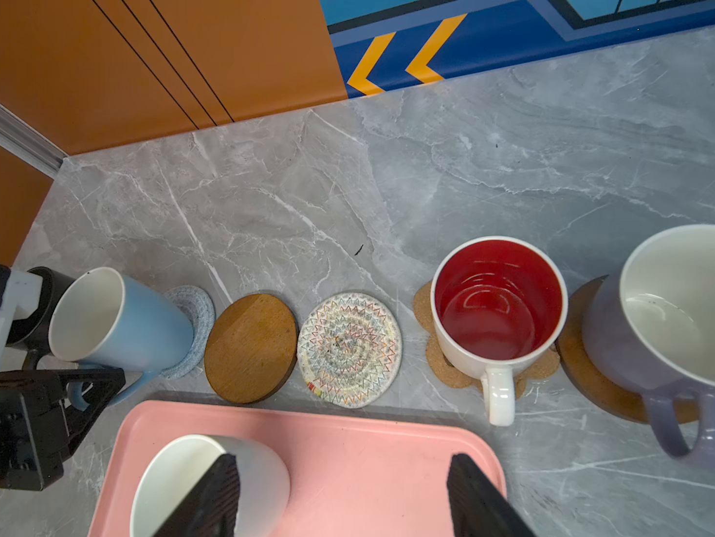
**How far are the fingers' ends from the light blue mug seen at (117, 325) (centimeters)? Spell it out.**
twenty-seven centimetres

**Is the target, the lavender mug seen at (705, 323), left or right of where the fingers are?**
right

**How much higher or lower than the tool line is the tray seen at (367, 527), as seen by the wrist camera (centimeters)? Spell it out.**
nineteen centimetres down

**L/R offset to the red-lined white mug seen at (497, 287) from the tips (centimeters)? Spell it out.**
thirteen centimetres to the right

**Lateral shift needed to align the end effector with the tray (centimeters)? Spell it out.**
two centimetres to the right

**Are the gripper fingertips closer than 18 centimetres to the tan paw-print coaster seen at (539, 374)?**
no

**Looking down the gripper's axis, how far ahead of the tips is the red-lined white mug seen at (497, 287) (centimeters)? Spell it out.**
nineteen centimetres

